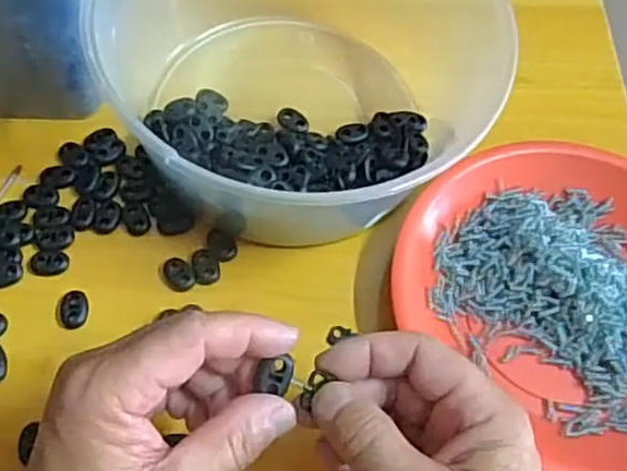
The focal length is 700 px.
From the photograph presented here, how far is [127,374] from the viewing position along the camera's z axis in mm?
251

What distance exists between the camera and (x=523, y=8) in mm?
549

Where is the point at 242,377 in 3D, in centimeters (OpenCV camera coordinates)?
(-3.0, 5.9, 29.2)

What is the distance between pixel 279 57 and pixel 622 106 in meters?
0.23

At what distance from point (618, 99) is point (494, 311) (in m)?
0.19

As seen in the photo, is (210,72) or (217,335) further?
(210,72)

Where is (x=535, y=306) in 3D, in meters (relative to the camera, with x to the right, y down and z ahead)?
(0.122, 0.039, 0.397)

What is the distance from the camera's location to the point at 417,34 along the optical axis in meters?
0.48

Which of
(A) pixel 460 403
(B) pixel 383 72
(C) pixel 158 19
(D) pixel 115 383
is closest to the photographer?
(D) pixel 115 383

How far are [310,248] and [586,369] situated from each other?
16.5 centimetres

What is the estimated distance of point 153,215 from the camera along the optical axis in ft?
1.38

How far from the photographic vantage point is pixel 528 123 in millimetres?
505

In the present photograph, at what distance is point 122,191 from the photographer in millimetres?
425

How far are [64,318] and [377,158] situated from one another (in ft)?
0.67

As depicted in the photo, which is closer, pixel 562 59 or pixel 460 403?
pixel 460 403

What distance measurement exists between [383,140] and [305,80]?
0.238ft

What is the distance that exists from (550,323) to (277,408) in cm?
18.7

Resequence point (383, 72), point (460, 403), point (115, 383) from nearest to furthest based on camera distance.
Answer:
point (115, 383), point (460, 403), point (383, 72)

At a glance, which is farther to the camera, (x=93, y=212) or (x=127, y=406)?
(x=93, y=212)

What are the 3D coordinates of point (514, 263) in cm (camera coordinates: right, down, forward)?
(11.2, 1.6, 40.4)

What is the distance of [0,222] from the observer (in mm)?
404

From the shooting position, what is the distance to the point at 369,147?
436 mm

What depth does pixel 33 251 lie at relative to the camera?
0.40 metres
